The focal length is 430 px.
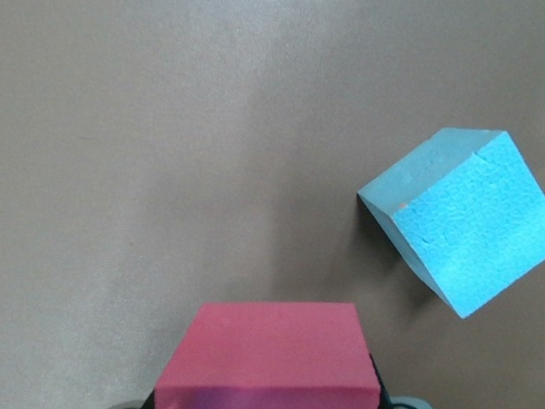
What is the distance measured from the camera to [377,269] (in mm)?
241

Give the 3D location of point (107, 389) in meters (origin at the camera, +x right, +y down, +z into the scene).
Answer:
(-0.095, 0.107, 0.253)

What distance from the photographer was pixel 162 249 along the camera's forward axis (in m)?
0.237

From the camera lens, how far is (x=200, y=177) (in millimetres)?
230

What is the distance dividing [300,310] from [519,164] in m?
0.109

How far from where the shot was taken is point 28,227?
234 mm

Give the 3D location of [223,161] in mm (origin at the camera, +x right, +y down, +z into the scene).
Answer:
(-25, -23, 228)

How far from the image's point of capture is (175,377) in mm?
117

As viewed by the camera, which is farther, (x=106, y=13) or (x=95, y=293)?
(x=95, y=293)

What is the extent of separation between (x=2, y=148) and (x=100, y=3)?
0.088 m

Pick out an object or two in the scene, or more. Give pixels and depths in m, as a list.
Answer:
- tilted light blue block (468,216): 0.177 m
- red block (264,390): 0.112 m

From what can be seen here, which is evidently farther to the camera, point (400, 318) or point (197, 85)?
point (400, 318)

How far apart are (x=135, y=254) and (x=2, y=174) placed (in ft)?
0.252

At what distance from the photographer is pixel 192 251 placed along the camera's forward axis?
237mm

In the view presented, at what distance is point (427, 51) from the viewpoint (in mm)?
218

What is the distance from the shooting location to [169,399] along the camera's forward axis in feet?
0.373

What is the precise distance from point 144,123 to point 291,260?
0.105 meters
